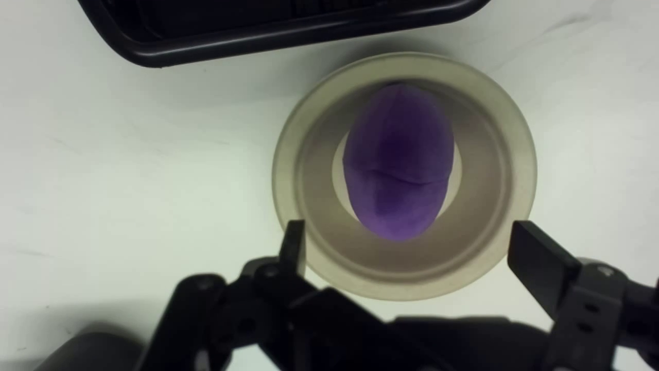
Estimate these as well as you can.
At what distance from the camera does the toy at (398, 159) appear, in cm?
It's roughly 18.9 centimeters from the lens.

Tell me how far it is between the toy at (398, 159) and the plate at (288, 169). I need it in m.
Straight line: 0.081 meters.

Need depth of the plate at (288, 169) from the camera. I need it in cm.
The plate at (288, 169) sits about 24.3 centimeters away.

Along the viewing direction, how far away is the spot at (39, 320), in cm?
Looks like 34.0 centimeters.

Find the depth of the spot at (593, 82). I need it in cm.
Its depth is about 23.5 centimeters.

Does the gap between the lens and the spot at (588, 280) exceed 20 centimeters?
no

